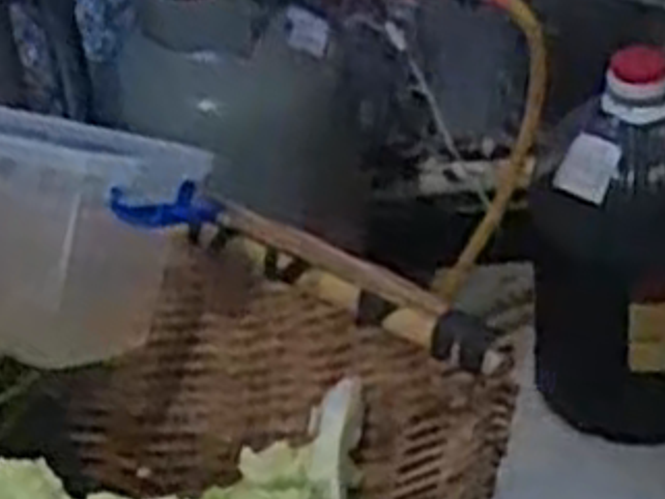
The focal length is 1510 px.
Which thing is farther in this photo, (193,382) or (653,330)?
(653,330)

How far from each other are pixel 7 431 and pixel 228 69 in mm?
785

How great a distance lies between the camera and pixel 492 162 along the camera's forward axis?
2.073 m

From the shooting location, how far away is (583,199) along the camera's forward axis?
1813 mm

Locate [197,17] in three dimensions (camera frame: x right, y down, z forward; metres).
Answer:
(-0.150, -0.258, 1.675)

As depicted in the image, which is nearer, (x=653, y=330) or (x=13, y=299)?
(x=13, y=299)

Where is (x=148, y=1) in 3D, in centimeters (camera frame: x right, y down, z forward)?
(-20.2, -27.2, 165.2)

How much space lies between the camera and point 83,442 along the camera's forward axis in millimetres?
1005

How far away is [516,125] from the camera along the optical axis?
204.1 cm

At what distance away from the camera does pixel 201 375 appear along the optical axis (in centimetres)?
98.8

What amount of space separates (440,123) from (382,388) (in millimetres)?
1117

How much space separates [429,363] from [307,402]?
0.302ft

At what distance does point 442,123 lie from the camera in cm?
200.2

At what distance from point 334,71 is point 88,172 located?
95.2 centimetres

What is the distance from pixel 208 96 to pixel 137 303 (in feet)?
2.593

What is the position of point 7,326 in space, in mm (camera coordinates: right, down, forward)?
(-209, 49, 969)

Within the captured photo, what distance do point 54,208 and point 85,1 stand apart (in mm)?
917

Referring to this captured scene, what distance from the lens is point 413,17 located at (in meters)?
1.712

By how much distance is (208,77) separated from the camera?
173.0 centimetres

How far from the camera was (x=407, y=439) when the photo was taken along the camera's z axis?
901mm
